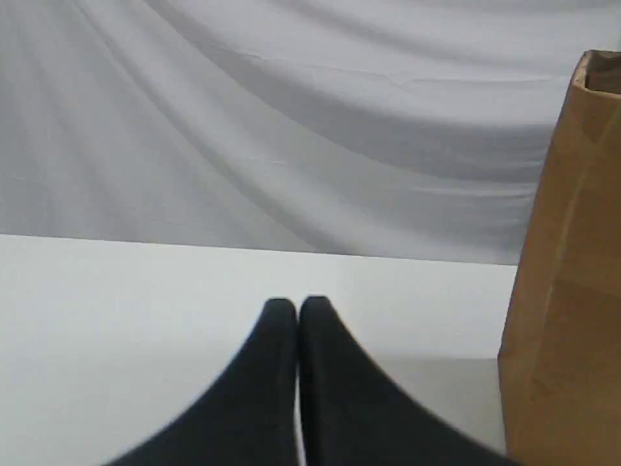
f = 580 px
The bag at 604,351 within 50cm of the fingers' ends? Write 1 for yes and 0 for no.
=> 1
